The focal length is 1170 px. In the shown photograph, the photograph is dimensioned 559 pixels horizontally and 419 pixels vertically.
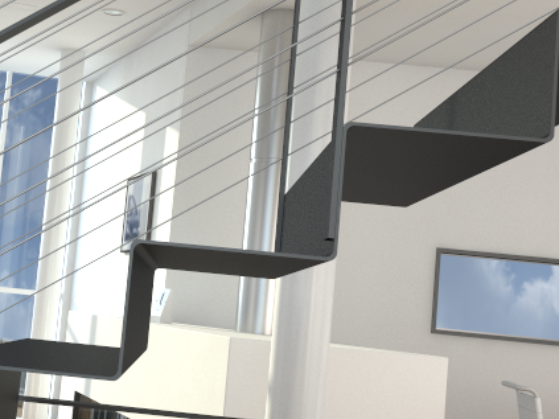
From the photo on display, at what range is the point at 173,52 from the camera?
5.99 metres

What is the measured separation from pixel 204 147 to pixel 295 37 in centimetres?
341

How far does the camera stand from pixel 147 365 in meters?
4.57

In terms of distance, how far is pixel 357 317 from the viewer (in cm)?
570

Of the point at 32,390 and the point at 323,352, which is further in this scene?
the point at 32,390

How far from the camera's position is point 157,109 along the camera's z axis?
6171 millimetres

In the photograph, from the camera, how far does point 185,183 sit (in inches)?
224

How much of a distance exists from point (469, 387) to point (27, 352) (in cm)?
420

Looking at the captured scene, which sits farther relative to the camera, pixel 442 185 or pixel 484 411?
pixel 484 411

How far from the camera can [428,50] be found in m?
5.50

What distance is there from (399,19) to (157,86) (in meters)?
1.71

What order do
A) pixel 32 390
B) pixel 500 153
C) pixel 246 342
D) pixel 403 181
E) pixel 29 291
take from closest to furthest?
1. pixel 500 153
2. pixel 403 181
3. pixel 246 342
4. pixel 32 390
5. pixel 29 291

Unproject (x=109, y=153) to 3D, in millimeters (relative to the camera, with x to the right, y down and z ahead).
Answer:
(-1059, -345, 7231)

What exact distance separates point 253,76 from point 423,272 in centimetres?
125

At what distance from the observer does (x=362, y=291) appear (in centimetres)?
572

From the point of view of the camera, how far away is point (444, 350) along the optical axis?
572cm

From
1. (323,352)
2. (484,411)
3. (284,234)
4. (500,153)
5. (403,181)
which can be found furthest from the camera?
(484,411)

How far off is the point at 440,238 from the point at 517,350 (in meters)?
0.63

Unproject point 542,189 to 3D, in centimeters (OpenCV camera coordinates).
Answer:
(125, -10, 582)

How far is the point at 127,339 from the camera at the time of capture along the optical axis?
147cm

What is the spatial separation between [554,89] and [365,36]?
12.8 ft

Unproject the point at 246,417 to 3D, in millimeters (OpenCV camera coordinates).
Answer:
(-105, 643, 3677)
